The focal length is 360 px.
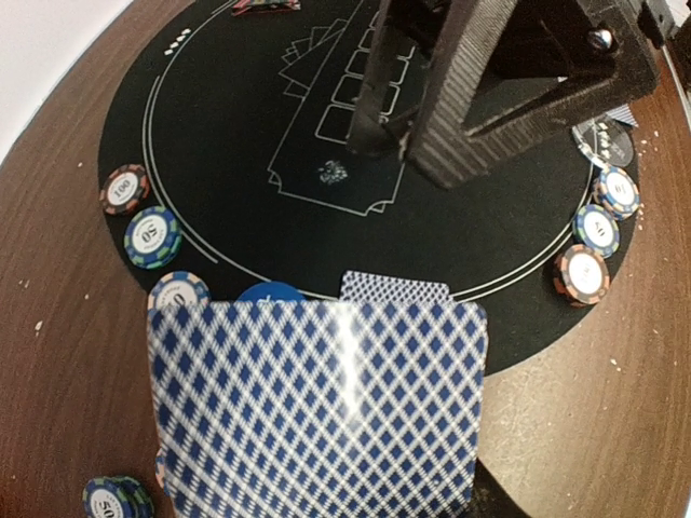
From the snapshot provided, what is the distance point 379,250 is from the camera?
0.712ft

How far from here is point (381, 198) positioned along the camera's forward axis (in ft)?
0.748

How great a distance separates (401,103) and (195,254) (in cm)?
18.2

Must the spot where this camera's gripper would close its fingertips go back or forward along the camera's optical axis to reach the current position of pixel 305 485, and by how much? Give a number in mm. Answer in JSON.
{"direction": "back", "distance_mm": 35}

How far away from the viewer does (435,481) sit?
62 mm

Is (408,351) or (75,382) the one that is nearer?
(408,351)

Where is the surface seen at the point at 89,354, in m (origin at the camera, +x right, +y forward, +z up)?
(-0.180, 0.196, -0.057)

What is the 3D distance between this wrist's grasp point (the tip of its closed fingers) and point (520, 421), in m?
0.142

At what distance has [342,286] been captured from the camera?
20.9 centimetres

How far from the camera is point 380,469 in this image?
0.200 feet

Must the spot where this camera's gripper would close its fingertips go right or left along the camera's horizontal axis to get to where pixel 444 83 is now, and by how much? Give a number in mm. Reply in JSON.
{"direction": "right", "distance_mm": 19}

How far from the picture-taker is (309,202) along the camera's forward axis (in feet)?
0.743

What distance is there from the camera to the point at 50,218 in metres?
0.226

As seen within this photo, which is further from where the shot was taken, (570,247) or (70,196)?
(70,196)

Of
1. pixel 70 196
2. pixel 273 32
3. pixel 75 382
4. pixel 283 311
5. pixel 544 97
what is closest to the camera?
pixel 283 311

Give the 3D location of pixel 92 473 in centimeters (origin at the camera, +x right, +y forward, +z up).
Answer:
(-17.5, 17.2, -13.5)

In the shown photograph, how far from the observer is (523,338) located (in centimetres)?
20.2

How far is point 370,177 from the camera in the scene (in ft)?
0.763

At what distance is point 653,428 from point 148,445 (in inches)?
13.49

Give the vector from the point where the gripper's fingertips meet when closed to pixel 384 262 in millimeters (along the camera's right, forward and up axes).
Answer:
(16, 122, 57)

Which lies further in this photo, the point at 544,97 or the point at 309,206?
the point at 309,206

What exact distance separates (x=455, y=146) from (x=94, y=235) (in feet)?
0.846

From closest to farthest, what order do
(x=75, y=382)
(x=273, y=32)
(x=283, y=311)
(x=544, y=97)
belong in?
1. (x=283, y=311)
2. (x=544, y=97)
3. (x=75, y=382)
4. (x=273, y=32)

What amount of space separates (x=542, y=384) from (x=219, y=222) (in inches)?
8.96

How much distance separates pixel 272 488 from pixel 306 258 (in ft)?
0.544

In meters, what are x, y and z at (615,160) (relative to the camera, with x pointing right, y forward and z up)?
(0.214, 0.237, 0.090)

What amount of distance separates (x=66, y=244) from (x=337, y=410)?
0.275 metres
